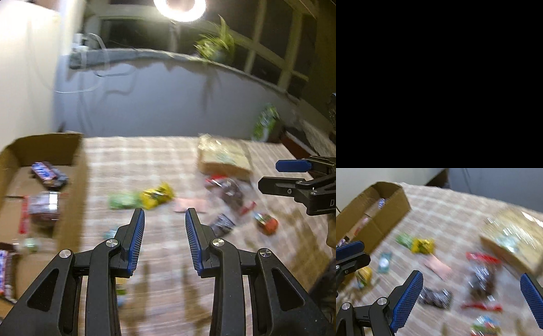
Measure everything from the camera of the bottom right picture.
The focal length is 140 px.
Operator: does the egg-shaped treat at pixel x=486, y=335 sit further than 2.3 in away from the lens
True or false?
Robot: true
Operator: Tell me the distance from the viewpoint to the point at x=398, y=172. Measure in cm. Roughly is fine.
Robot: The camera is 49 cm from the point at x=398, y=172.
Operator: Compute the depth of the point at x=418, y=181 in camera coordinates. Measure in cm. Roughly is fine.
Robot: 59 cm or so.
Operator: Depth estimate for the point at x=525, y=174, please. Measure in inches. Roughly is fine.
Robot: 19 in, roughly.
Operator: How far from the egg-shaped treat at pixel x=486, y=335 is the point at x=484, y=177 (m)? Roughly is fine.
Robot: Just about 0.74 m.
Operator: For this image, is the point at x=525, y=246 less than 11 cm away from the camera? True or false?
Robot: false
